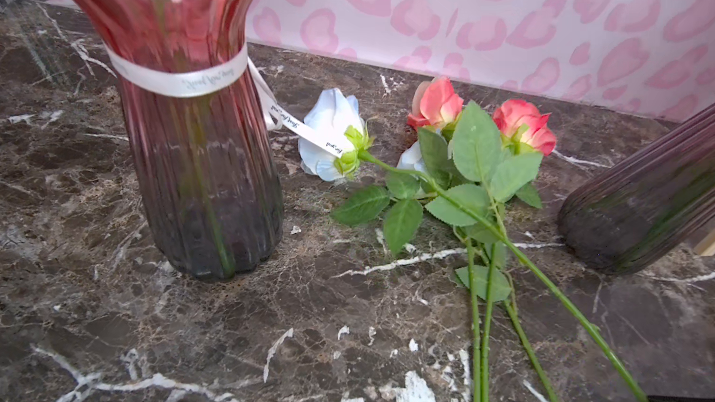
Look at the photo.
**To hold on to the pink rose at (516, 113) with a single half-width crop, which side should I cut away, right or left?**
Left.

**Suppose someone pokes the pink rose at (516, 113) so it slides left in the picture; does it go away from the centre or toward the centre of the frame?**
Toward the centre.

